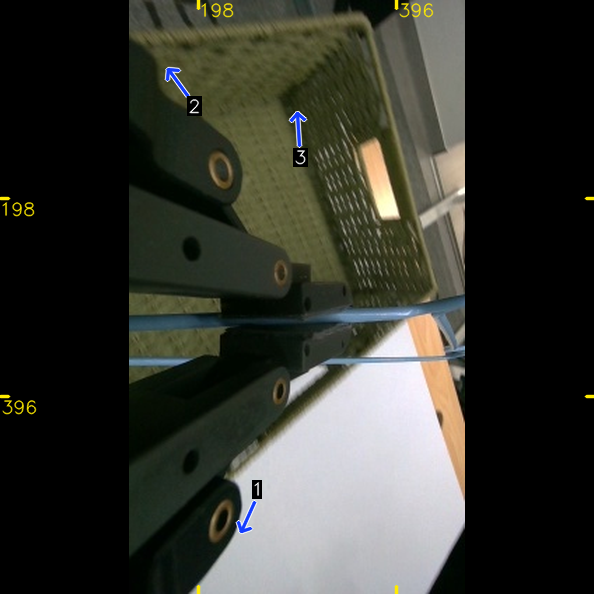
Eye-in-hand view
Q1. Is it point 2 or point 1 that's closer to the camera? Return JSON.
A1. {"value": "point 2"}

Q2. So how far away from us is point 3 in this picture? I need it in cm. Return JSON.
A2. {"value_cm": 34.2}

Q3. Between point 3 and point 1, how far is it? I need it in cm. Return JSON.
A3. {"value_cm": 47.5}

